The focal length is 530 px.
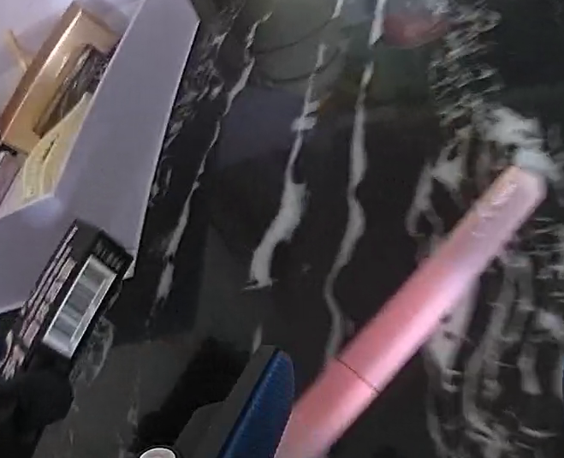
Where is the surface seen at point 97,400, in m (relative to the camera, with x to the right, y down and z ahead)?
(-0.082, 0.071, 0.207)

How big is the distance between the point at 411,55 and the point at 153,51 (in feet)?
0.499

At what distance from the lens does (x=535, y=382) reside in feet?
0.458

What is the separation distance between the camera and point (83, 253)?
0.168m

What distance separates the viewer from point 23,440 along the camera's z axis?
142 millimetres

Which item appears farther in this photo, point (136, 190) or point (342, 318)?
point (136, 190)

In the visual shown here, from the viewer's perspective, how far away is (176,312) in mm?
215

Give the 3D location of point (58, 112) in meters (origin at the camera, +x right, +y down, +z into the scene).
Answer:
(-0.157, -0.076, 0.334)

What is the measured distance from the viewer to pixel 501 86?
0.709 ft

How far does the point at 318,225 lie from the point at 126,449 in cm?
11.9

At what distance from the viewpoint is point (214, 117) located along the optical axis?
0.945ft

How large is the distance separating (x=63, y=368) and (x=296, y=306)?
88 millimetres

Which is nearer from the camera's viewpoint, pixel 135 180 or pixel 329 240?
pixel 329 240

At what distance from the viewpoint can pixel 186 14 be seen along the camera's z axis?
0.354 m

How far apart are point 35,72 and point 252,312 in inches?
9.40

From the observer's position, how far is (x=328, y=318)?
18.4 cm

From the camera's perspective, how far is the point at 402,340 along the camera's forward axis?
155mm

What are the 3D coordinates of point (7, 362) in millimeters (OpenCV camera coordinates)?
(-98, 45, 162)

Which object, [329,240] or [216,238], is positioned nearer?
[329,240]

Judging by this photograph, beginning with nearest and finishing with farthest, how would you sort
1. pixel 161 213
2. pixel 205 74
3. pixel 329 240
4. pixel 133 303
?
pixel 329 240, pixel 133 303, pixel 161 213, pixel 205 74

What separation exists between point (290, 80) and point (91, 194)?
12.4 centimetres

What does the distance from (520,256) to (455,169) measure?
1.94 inches

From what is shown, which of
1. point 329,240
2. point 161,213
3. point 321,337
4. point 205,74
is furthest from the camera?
point 205,74
